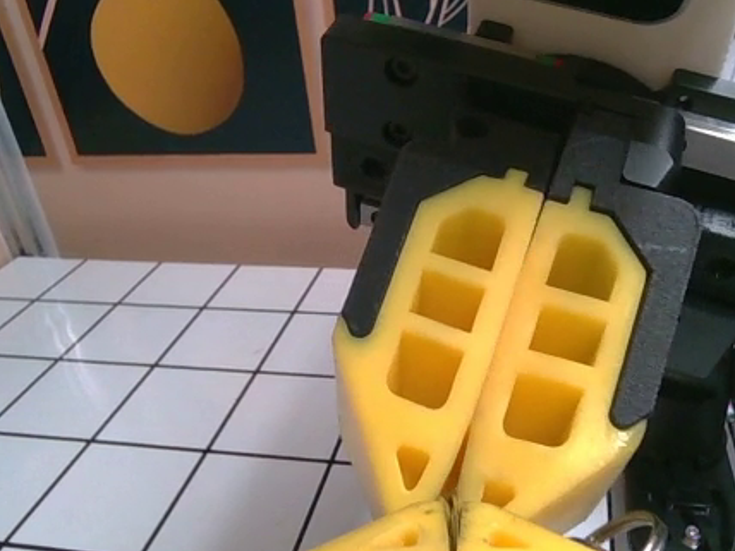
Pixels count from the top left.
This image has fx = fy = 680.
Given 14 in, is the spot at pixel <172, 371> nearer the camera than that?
No
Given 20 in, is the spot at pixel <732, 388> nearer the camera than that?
Yes
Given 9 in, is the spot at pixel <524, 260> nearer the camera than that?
Yes
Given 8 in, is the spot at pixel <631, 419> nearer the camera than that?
Yes
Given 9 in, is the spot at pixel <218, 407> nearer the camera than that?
No
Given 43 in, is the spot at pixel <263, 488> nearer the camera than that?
Yes
